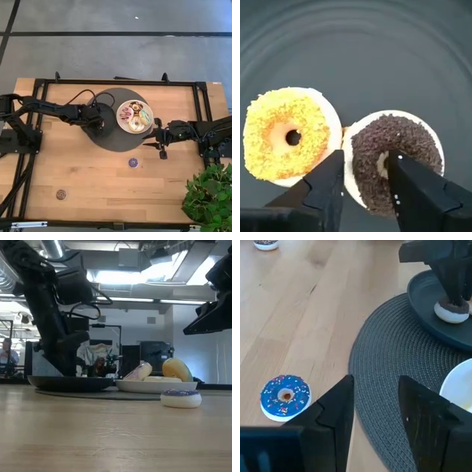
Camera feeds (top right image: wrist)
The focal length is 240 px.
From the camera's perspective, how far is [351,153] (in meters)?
0.105

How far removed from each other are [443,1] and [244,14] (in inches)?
4.02

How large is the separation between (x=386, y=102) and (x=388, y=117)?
0.89 inches

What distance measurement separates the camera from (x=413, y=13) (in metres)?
0.133

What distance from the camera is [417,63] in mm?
134

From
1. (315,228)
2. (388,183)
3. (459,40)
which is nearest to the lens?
(315,228)

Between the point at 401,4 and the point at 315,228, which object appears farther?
the point at 401,4

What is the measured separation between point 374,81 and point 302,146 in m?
0.054

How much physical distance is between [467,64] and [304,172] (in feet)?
0.322

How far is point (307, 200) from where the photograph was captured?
0.061m

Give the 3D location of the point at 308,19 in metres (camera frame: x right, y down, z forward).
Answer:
(-0.027, -0.053, 0.131)

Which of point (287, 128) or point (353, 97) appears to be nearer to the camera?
point (287, 128)

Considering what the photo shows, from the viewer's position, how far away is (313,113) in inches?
4.22

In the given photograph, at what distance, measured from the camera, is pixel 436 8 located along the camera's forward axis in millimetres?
129

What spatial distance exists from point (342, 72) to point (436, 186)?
8.0 centimetres

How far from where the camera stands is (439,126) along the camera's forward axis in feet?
0.421

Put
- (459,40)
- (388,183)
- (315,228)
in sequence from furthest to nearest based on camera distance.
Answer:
(459,40), (388,183), (315,228)

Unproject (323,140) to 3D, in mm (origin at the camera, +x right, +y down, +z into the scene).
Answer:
(-15, 11, 106)

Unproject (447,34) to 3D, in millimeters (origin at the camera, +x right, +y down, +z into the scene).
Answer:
(48, -43, 131)

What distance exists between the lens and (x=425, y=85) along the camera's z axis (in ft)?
0.433

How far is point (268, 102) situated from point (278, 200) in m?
0.055

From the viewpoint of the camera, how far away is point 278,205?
2.29 inches

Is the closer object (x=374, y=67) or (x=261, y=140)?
(x=261, y=140)
